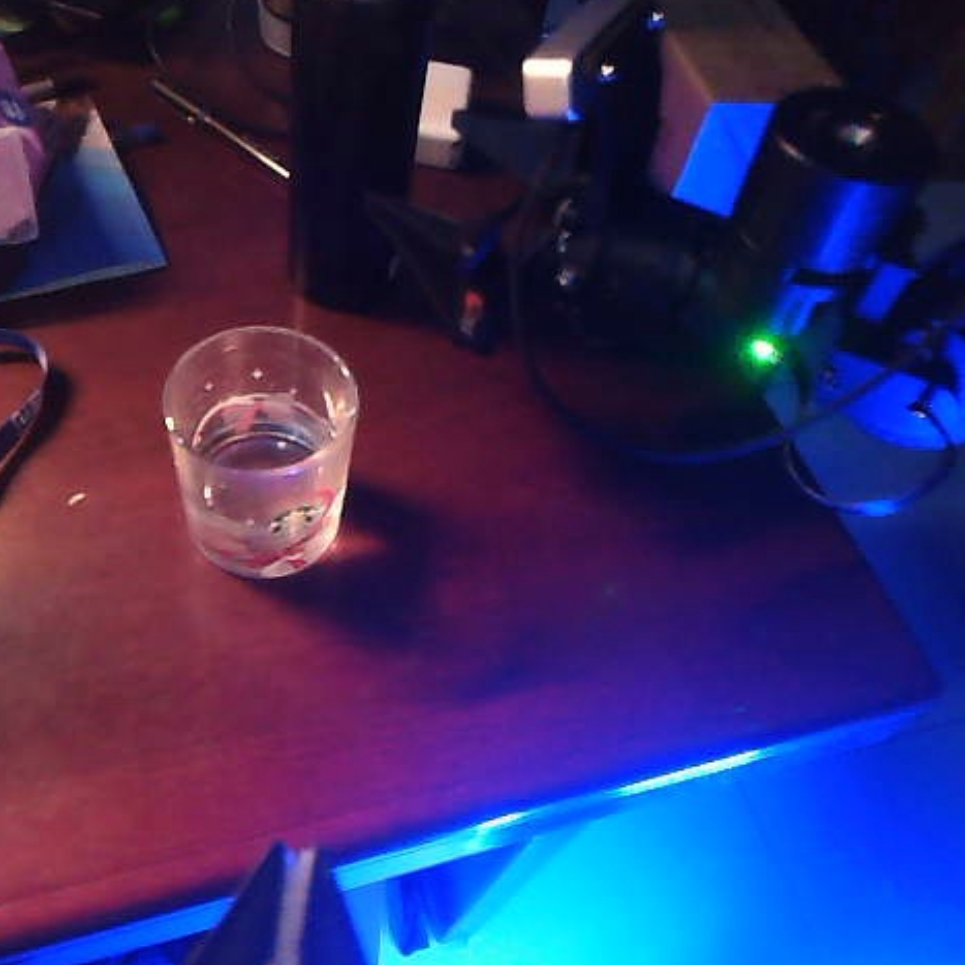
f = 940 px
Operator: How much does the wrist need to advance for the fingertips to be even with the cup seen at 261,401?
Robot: 321 millimetres
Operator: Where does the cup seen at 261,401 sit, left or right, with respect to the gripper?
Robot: Left
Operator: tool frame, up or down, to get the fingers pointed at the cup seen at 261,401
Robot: Down
